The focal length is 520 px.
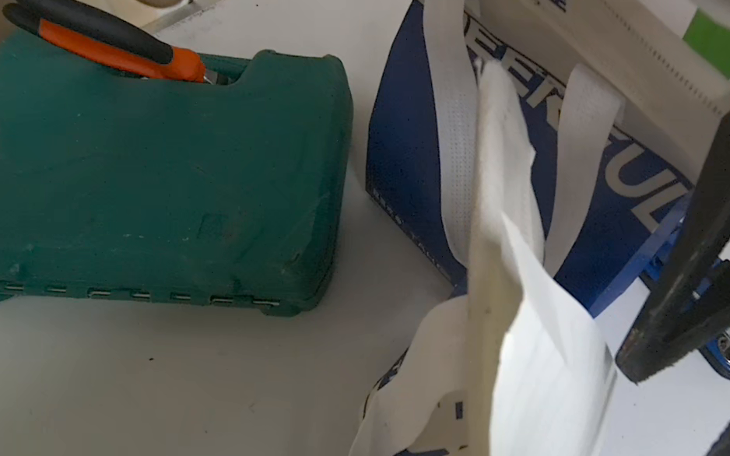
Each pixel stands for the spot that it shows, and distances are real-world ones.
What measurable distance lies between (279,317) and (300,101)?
14.7 cm

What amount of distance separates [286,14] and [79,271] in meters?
0.296

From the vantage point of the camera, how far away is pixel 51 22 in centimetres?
39.7

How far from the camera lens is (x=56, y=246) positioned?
361 millimetres

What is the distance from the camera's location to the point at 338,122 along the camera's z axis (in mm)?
405

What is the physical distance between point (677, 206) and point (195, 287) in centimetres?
28.4

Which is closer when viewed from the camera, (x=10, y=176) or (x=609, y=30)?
(x=609, y=30)

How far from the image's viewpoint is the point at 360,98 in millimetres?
488

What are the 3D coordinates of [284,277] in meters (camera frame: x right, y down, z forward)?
(-0.045, 0.030, 0.343)

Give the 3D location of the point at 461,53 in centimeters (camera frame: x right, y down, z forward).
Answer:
(5.0, -8.0, 26.2)

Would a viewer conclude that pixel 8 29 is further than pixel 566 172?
Yes

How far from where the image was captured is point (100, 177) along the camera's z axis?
0.383 metres

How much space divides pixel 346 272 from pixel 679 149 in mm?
252

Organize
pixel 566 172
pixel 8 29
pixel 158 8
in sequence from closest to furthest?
pixel 566 172 < pixel 8 29 < pixel 158 8

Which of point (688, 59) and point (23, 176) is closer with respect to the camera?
point (688, 59)

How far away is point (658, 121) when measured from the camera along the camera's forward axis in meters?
0.195

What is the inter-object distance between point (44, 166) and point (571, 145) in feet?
1.077

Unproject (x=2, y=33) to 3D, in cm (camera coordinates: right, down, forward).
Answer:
(-26.6, -13.6, 49.4)

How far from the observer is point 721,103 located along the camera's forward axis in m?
0.164

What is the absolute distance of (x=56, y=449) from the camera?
0.352 m

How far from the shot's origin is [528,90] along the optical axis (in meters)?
0.264

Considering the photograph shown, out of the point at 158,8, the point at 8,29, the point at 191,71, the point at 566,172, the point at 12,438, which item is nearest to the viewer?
the point at 566,172
